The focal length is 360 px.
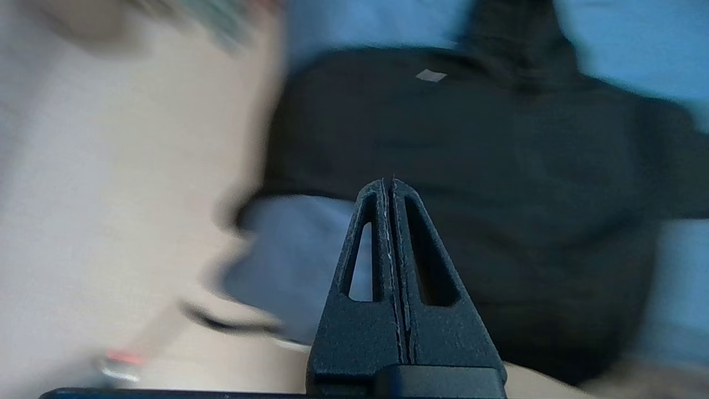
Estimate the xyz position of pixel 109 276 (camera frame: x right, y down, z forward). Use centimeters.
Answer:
(-60.5, 17.7, 88.0)

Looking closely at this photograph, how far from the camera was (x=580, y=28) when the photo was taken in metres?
0.66

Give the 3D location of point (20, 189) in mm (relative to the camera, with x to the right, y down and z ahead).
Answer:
(-822, -37, 876)

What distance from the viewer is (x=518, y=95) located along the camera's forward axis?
1.870 ft

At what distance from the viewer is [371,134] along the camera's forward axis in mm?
488

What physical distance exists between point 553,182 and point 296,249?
409 millimetres

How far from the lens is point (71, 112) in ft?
3.12

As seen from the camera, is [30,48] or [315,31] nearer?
[315,31]

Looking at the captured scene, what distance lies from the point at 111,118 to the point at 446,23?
90.6 centimetres

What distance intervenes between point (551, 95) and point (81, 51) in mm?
1181

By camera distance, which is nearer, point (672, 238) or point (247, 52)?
point (672, 238)

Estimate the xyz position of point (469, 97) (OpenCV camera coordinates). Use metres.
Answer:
(0.171, -0.159, 0.536)

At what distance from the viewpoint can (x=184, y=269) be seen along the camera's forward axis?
3.055ft

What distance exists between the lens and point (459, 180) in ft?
1.66

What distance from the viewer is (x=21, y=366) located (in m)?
0.80

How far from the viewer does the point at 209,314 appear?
0.92 meters

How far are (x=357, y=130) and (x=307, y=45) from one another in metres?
0.15

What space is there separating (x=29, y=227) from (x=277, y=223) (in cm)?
79.0

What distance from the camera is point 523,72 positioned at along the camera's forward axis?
1.869 feet

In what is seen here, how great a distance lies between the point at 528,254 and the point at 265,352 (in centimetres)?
72.0

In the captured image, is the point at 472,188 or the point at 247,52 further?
the point at 247,52
